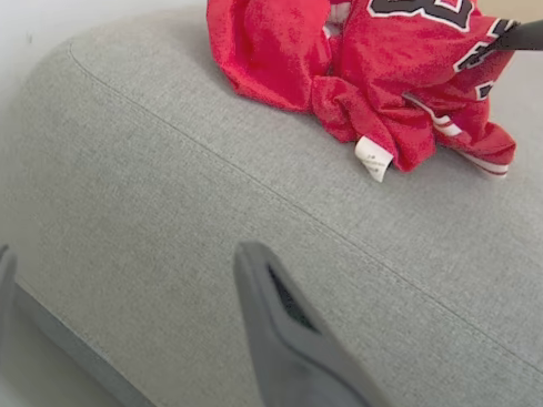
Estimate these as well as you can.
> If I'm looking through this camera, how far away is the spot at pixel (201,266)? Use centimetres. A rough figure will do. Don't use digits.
Forty centimetres.
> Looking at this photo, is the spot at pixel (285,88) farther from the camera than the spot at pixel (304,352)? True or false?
True.
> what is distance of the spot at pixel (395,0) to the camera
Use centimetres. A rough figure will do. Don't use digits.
Forty-three centimetres.
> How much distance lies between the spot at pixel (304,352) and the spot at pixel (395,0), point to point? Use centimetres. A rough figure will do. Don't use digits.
Forty centimetres.
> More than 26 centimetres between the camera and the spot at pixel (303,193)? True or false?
True.
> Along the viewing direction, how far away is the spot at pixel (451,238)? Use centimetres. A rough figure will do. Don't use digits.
Forty-one centimetres.
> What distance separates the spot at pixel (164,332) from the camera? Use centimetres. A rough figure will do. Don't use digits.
Forty-three centimetres.
